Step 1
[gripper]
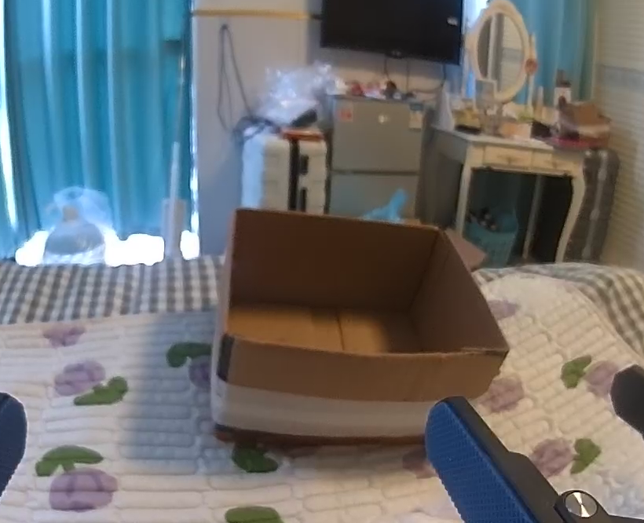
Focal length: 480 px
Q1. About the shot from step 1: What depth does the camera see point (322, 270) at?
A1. 0.49 m

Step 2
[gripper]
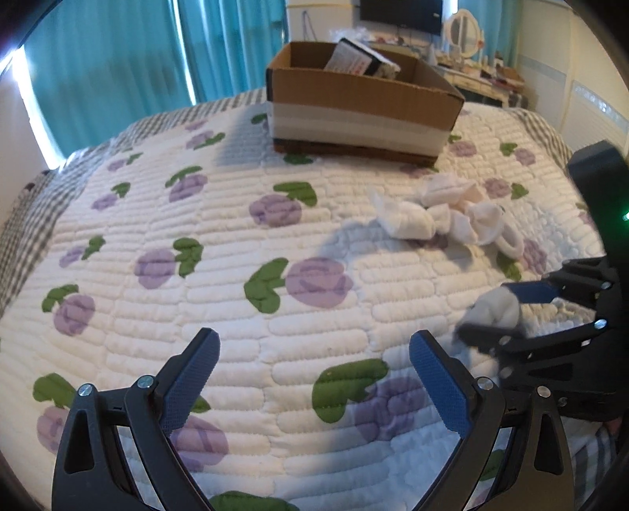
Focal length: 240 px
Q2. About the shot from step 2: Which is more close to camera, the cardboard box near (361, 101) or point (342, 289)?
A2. point (342, 289)

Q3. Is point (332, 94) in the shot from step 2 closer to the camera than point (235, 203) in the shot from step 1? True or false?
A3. true

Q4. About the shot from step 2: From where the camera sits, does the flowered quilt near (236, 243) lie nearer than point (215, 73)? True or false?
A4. true

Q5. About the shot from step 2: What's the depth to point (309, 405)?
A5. 0.12 m

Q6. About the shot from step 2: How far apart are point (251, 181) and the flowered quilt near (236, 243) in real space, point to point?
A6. 0.08 m

